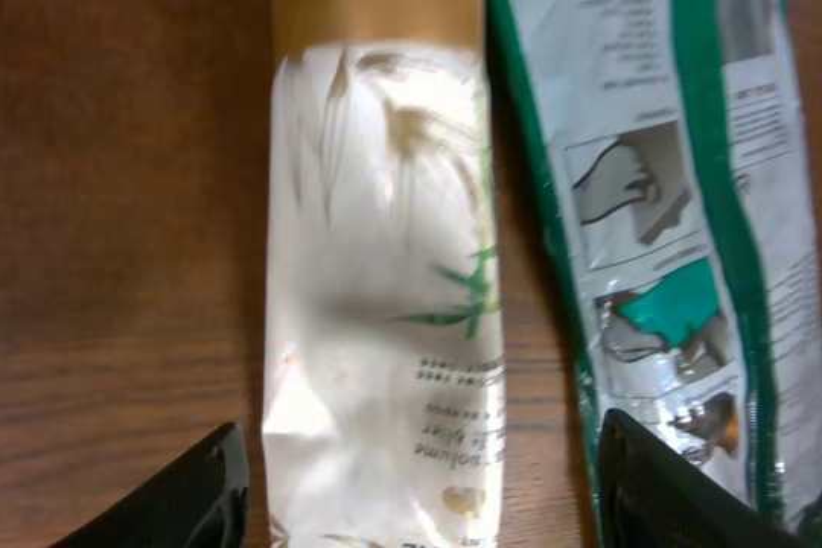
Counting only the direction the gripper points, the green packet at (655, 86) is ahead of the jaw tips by 103 millimetres.
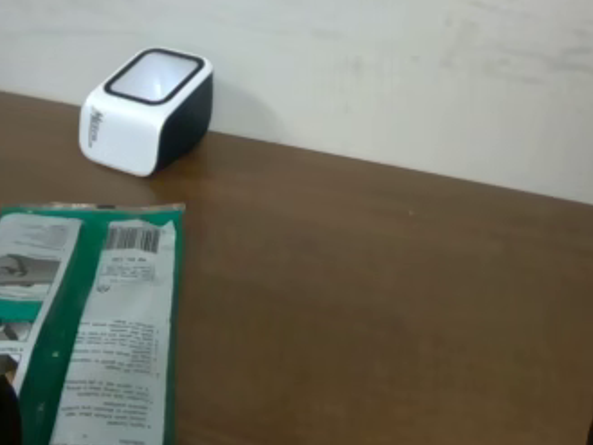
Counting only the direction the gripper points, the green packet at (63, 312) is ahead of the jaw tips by 209 millimetres.
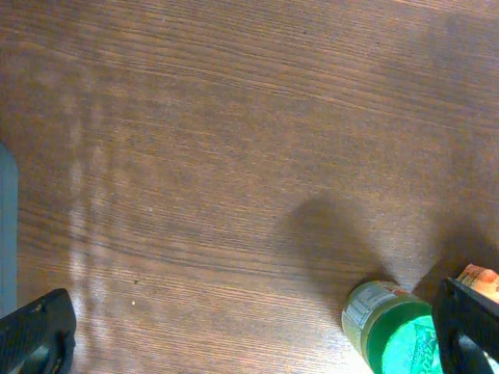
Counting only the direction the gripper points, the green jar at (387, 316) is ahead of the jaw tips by 103 millimetres.
